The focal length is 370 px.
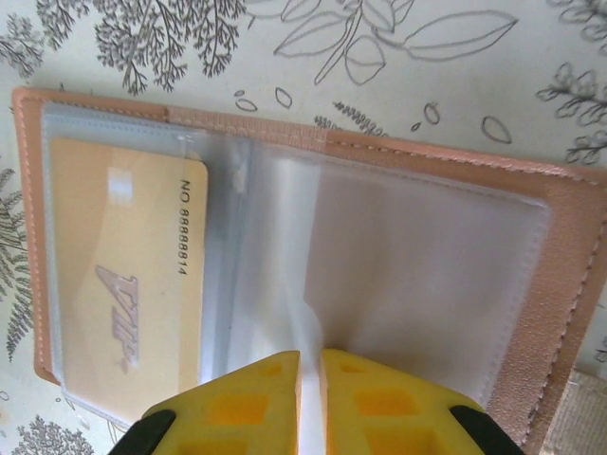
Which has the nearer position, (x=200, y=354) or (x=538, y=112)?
(x=538, y=112)

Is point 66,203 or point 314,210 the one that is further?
point 66,203

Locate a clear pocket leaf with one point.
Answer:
(305,318)

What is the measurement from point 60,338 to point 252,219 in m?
0.09

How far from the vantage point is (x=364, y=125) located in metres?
0.08

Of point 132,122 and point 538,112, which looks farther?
point 132,122

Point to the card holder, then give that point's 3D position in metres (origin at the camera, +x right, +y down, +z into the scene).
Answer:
[562, 248], at (0.052, 0.004, 0.074)

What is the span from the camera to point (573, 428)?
0.08 m

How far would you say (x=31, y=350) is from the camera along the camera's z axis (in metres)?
0.15

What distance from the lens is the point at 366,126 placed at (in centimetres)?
8.4

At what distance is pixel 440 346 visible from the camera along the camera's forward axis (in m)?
0.09

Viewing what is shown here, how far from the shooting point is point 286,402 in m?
0.07

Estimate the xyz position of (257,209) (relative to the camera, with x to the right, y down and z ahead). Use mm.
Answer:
(-13, -5, 96)

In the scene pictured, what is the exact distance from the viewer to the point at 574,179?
71 mm

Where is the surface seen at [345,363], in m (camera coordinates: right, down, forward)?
(0.009, 0.030, 0.081)

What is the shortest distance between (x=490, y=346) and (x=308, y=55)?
78 millimetres

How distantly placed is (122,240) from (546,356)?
4.49 inches

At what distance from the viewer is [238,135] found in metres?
0.09
